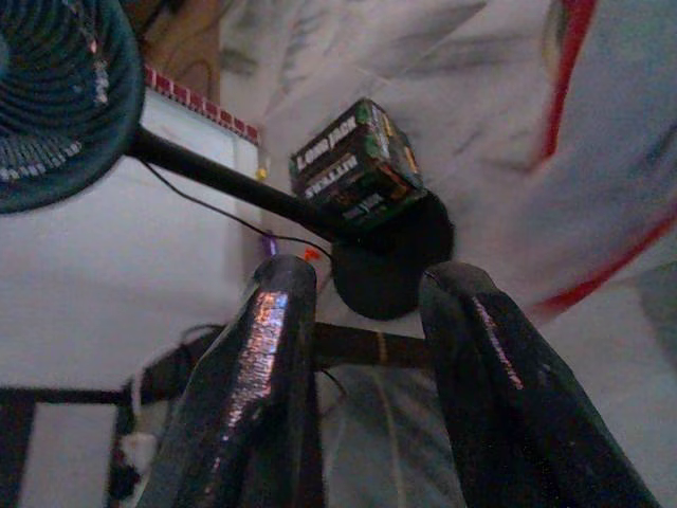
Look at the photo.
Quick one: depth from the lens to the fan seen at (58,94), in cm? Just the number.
40
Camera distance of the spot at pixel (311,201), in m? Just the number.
0.85
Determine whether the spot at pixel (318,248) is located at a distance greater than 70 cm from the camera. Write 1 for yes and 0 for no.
1
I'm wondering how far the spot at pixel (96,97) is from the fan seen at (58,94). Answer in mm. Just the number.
33
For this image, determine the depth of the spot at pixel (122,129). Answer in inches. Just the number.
16
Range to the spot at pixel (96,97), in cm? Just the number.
41
